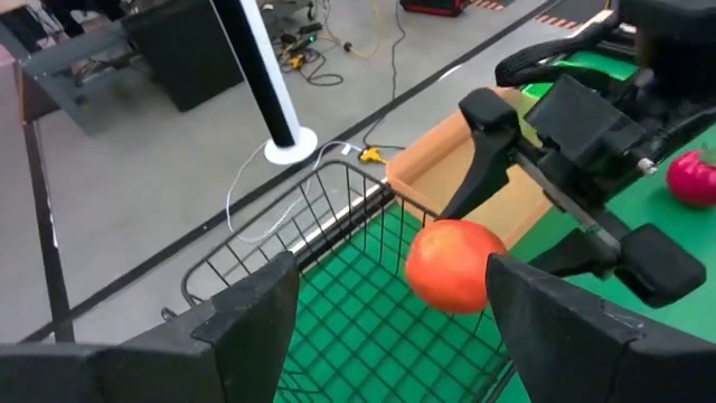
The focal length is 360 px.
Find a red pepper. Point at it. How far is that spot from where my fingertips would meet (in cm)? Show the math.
Where the fingertips would meet: at (394, 268), depth ≈ 11.0 cm
Red pepper: at (691, 168), depth ≈ 42.2 cm
Forward = object depth − fingertip depth = 42.2 − 11.0 = 31.2 cm
Right of the fingertips ≈ 38.0 cm
Down from the fingertips ≈ -6.2 cm
Distance = √(forward² + right² + down²) = √(31.2² + 38.0² + (-6.2)²) = 49.6 cm
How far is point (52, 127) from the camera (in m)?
2.688
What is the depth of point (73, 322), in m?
1.522
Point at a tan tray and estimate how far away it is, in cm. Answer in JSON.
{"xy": [426, 169], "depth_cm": 55.9}
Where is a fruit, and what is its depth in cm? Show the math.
Position in the image: (453, 246)
Edges: (437, 308), (467, 222)
Span in pixels = √((467 − 437)² + (308 − 222)²) = 91 px
Physical span ≈ 6.7 cm
Distance = focal length × physical span ÷ span in pixels = 360 × 6.7 ÷ 91 = 26.5 cm
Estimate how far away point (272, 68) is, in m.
1.670
